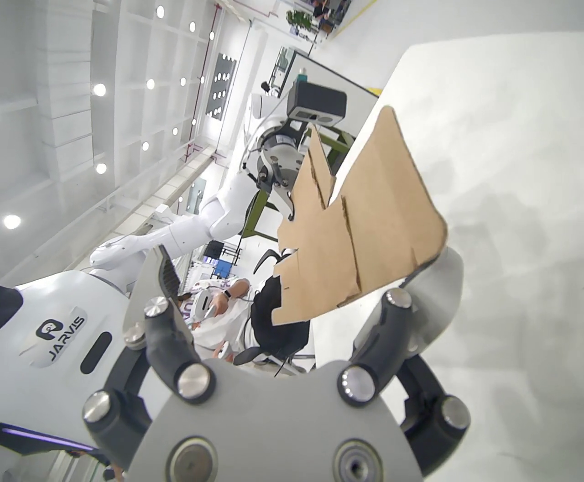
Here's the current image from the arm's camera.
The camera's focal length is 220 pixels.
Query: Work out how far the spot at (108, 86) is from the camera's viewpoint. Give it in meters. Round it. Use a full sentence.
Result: The spot at (108, 86) is at a depth of 3.85m.
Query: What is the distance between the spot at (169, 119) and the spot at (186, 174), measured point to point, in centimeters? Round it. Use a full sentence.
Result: Taking depth into account, the spot at (169, 119) and the spot at (186, 174) are 148cm apart.
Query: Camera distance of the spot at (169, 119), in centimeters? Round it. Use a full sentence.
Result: The camera sees the spot at (169, 119) at a depth of 576cm.
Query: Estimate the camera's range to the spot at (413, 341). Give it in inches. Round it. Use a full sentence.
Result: The spot at (413, 341) is at a depth of 3in.
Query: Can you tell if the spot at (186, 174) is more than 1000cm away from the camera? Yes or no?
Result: No.
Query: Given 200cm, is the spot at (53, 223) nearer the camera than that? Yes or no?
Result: No.
